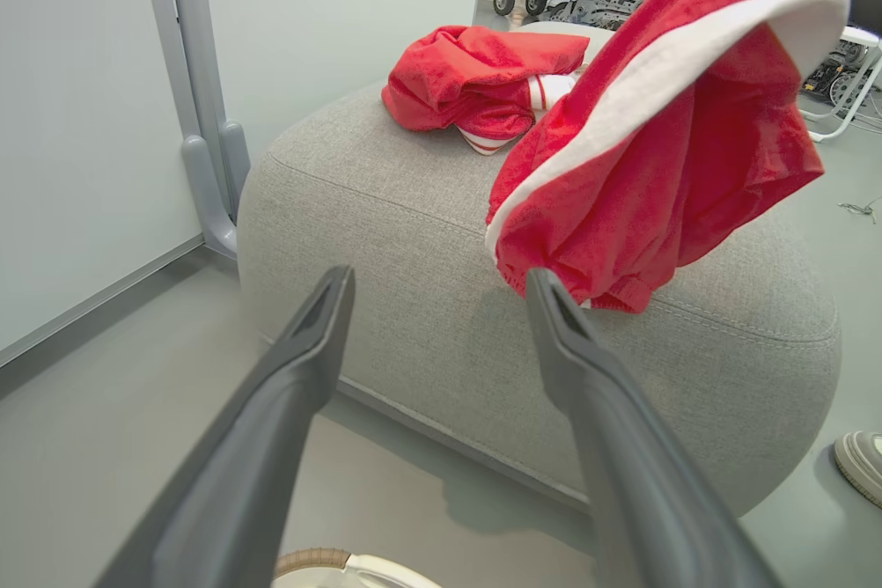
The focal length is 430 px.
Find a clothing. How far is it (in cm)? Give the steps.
Position in the image: (475, 76)
Edges: (476, 150), (488, 29)
Apparent size = sqrt((488 - 476)**2 + (150 - 29)**2) = 122 px
Actual size ~ 9.8 cm
Depth = focal length * actual size / apparent size = 430 * 9.8 / 122 = 34.5 cm
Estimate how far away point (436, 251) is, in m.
0.341
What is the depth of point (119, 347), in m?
0.561
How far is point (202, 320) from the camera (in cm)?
61.9
